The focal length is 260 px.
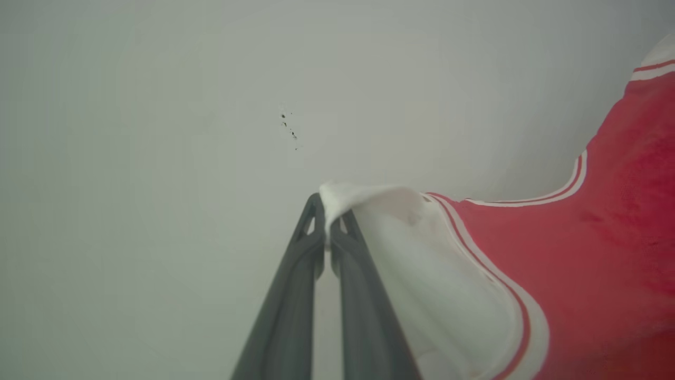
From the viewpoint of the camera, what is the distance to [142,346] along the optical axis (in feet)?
1.210

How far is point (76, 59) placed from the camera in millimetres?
323

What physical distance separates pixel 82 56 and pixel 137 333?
393mm

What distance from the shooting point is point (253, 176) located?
0.396m

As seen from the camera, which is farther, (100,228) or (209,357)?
(209,357)

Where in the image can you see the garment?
(590, 248)

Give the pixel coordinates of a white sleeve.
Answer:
(421, 264)

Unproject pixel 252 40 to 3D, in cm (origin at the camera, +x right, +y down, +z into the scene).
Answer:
(-11.5, -19.9, 35.7)

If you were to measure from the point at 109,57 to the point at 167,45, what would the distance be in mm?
78

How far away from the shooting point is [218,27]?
34.7cm

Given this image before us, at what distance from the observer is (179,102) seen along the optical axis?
352mm

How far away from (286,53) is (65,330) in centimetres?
50.0

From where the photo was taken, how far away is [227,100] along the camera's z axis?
1.191 ft

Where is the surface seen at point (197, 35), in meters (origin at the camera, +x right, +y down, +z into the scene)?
(-0.187, -0.201, 0.344)

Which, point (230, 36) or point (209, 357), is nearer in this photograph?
point (230, 36)

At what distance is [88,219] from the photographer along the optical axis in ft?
1.064

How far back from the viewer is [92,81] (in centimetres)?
33.2

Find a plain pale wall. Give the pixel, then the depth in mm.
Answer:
(158, 131), 351 mm

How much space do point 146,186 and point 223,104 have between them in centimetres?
15.0
